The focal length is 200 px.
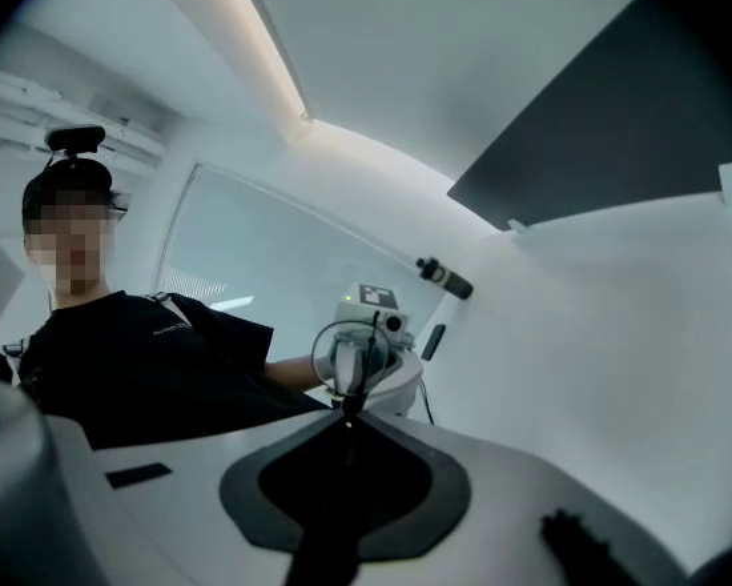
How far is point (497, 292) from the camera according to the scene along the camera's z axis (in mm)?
522

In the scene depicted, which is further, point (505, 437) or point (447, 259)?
point (447, 259)

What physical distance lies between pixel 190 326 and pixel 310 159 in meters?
0.88

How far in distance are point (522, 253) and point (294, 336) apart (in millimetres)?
1007

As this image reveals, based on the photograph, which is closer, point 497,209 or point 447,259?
point 497,209

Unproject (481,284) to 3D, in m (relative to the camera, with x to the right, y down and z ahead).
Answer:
(0.386, -0.033, 0.627)

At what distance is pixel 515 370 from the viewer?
0.33 m

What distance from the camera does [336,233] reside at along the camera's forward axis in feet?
2.93

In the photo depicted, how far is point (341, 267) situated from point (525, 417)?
833 millimetres

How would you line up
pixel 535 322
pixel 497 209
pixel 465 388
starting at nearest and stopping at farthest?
pixel 535 322
pixel 465 388
pixel 497 209

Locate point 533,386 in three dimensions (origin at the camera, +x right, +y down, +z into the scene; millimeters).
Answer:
(292, 155, 270)

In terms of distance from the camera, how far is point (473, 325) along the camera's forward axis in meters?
0.55

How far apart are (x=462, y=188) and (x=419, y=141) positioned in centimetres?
30.0

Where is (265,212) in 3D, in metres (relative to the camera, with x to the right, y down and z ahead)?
(-0.487, -0.403, 0.885)

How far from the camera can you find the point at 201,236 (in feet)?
2.96

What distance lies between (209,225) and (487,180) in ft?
4.08

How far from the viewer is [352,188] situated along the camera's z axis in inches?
33.25

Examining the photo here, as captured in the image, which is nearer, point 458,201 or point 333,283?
point 458,201

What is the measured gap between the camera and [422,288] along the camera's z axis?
0.91 metres

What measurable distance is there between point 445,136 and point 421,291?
0.62 meters

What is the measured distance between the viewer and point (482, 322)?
20.36 inches

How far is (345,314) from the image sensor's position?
0.767 feet

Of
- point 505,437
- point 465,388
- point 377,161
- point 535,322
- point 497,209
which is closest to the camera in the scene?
point 505,437
